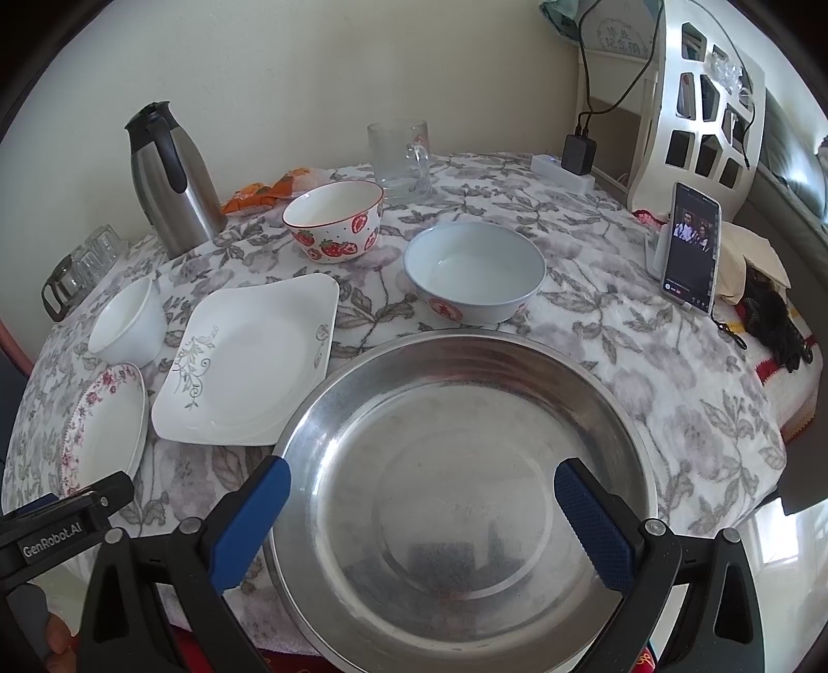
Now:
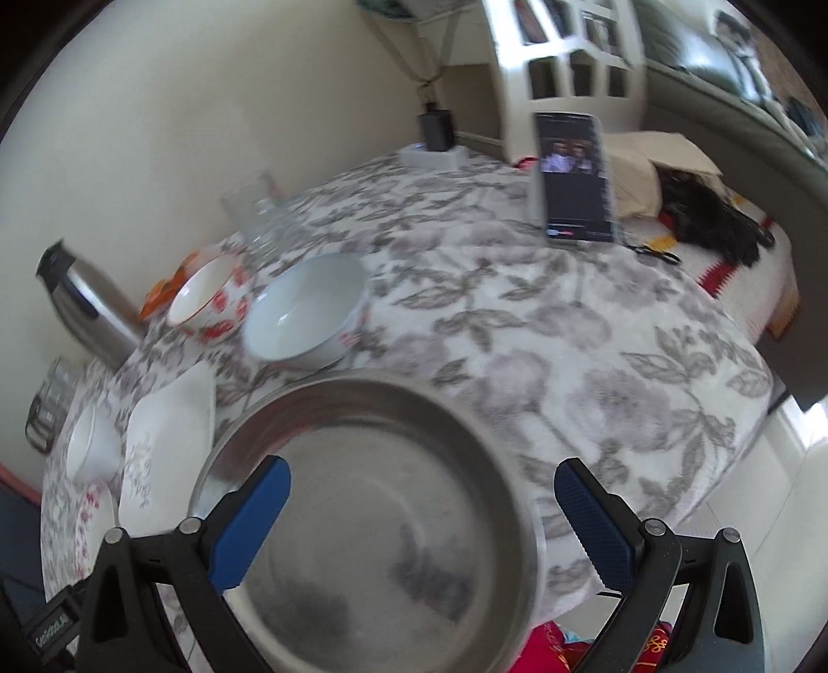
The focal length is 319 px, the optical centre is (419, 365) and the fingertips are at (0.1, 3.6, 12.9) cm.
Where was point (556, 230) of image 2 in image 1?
[669, 286]
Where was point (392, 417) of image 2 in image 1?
[542, 393]
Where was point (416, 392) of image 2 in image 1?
[580, 376]
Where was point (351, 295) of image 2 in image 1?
[527, 272]
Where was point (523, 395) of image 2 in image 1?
[636, 407]
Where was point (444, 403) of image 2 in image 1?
[602, 391]
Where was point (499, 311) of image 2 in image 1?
[623, 334]
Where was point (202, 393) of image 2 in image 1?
[316, 306]
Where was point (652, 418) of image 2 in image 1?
[712, 456]
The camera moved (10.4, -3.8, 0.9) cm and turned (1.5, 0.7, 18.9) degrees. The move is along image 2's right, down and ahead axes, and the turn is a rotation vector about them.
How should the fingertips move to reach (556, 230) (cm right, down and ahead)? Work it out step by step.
Match in image 1: (669, 286)
Lens distortion: too large to triangulate
Depth by eye ≈ 26.3 cm
Right of the camera ≈ 13.0 cm
Down from the camera ≈ -12.8 cm
From the fingertips = (right, down, depth) - fingertips = (13.0, -12.8, 26.3) - (0.1, 3.6, 12.9) = (12.9, -16.4, 13.4) cm
Between the fingers? no
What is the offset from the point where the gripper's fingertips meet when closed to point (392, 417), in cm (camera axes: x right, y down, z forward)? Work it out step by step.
Match in image 1: (542, 393)
Lens distortion: small
Without the rotation = (542, 393) rotated by (-1.5, -0.7, -18.9) degrees = (542, 361)
Disparity in x = 542 - 392 = 150 px
Pixels from centre = 542 - 419 = 123 px
Depth = (focal length × move right - pixels from centre × move ahead) / disparity = (319 × 10.4 - 123 × 0.9) / 150 = (3317.6 - 110.7) / 150 = 3206.9 / 150 = 21.4 cm
Right of the camera = (x - centre x) × depth / focal length = (392 - 419) × 21.4 / 319 = -1.8 cm
Down from the camera = (y - centre y) × depth / focal length = (417 - 365) × 21.4 / 319 = 3.5 cm
From the fingertips = (right, down, depth) - fingertips = (-1.8, 3.5, 21.4) - (0.1, 3.6, 12.9) = (-1.9, -0.1, 8.5) cm
Between the fingers? no
